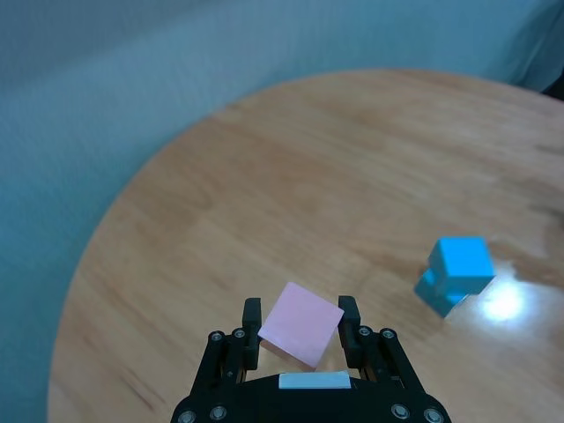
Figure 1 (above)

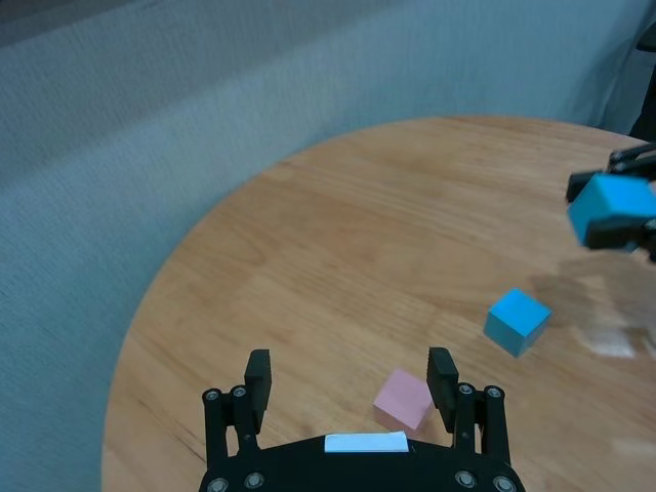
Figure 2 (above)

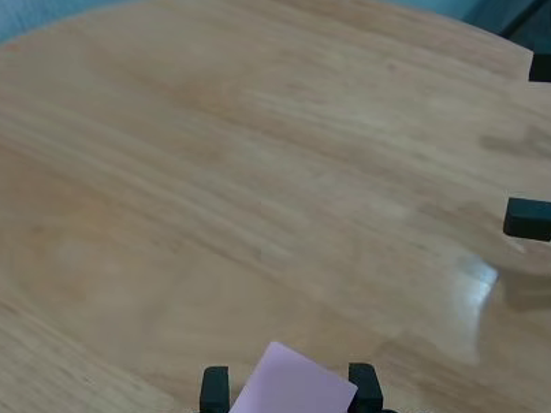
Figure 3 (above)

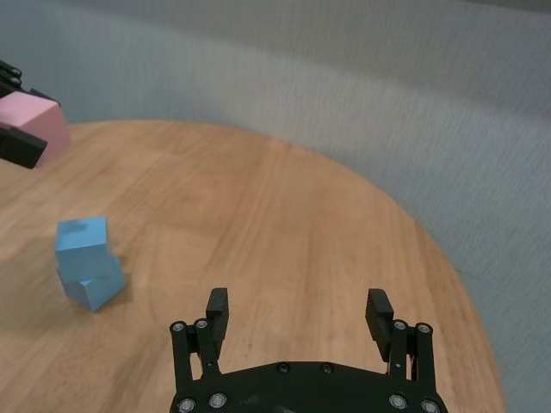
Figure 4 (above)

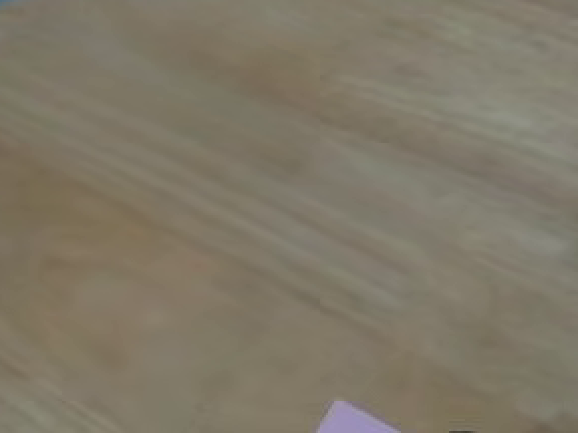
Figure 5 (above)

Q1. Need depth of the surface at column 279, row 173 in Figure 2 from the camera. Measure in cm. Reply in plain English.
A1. The distance from the camera to the surface at column 279, row 173 in Figure 2 is 49.2 centimeters.

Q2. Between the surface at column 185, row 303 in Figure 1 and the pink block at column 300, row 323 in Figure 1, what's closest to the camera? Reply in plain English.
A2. Comparing the surface at column 185, row 303 in Figure 1 with the pink block at column 300, row 323 in Figure 1, the nearer to the camera is the pink block at column 300, row 323 in Figure 1.

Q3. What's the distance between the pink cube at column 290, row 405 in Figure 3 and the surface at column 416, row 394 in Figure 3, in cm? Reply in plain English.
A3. The actual distance between the pink cube at column 290, row 405 in Figure 3 and the surface at column 416, row 394 in Figure 3 is close to 11.6 centimeters.

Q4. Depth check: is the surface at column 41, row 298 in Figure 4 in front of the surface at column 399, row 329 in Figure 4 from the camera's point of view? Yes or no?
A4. no

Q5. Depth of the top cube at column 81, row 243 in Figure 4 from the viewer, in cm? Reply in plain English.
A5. Along the camera's viewing axis, the top cube at column 81, row 243 in Figure 4 is 21.7 centimeters out.

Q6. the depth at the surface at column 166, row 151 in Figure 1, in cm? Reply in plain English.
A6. The depth of the surface at column 166, row 151 in Figure 1 is 41.1 centimeters.

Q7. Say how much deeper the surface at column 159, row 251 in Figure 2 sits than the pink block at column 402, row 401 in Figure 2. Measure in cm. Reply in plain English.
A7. From the viewpoint, the surface at column 159, row 251 in Figure 2 is farther than the pink block at column 402, row 401 in Figure 2 by approximately 21.1 centimeters.

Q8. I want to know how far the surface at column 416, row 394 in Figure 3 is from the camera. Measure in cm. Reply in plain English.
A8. Measured from the camera, the surface at column 416, row 394 in Figure 3 is 24.8 centimeters away.

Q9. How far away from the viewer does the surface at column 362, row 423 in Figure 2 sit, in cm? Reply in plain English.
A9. Relative to the camera, the surface at column 362, row 423 in Figure 2 sits at a depth of 27.6 centimeters.

